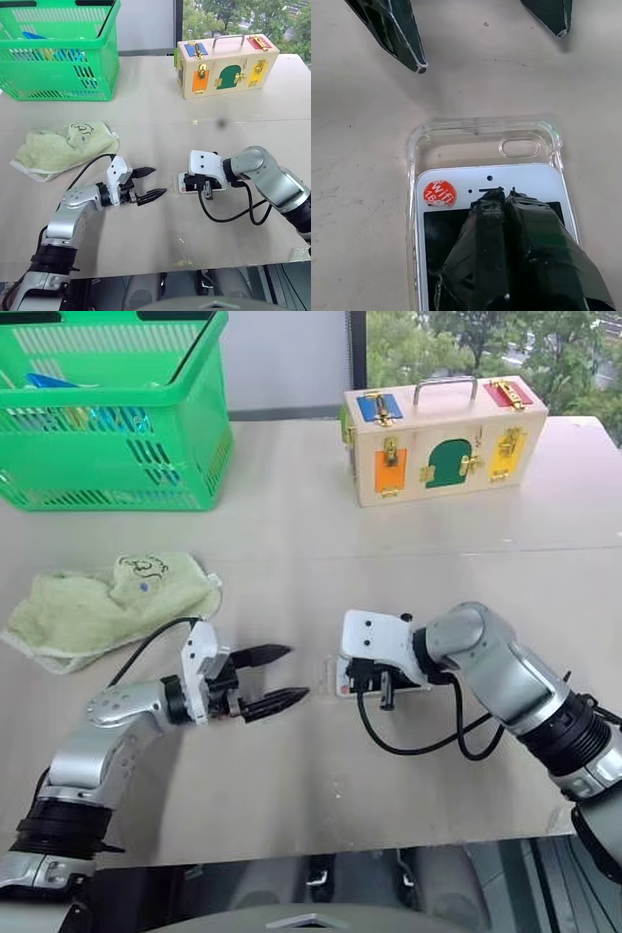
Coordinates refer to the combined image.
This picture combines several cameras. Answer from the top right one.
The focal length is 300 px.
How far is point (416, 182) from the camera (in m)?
0.105
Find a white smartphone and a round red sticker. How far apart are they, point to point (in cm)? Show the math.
White smartphone: at (538, 182), depth ≈ 10.9 cm
Round red sticker: at (439, 194), depth ≈ 10.3 cm
Difference across the image ≈ 3.6 cm
Depth difference = 10.9 - 10.3 = 0.6 cm
Straight-line distance = √(difference across the image² + depth difference²) = √(3.6² + 0.6²) = 3.6 cm
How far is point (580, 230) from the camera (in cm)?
11.1
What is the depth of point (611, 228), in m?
0.112
